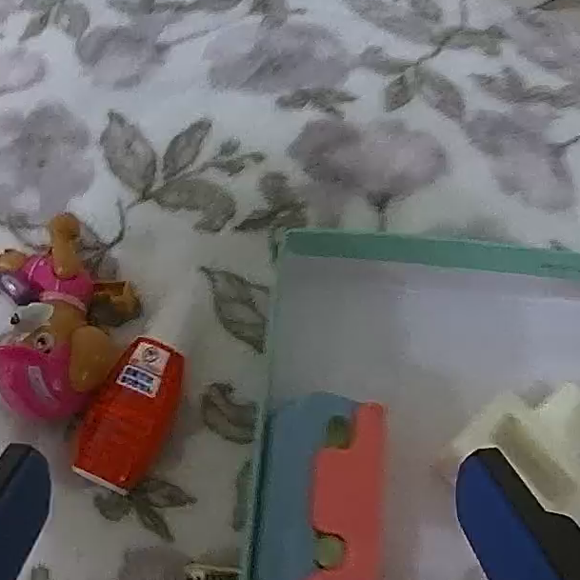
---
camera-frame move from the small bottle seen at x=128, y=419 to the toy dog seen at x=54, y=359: 2.4cm left, 2.0cm up and 0.4cm back
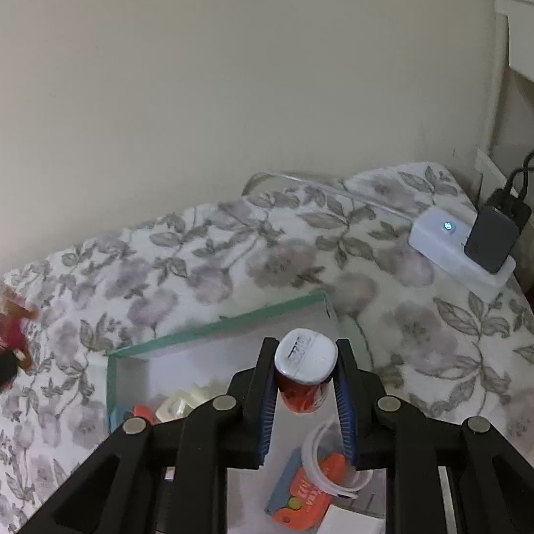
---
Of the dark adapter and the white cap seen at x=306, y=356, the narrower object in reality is the white cap.
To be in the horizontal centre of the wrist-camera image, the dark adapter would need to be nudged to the left.
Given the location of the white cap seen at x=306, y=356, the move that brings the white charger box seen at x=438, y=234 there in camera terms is 13.6cm left, 6.4cm down and 18.1cm back.
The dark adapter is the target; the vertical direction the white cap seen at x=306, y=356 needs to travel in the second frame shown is up.
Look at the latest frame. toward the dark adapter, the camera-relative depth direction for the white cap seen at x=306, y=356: farther
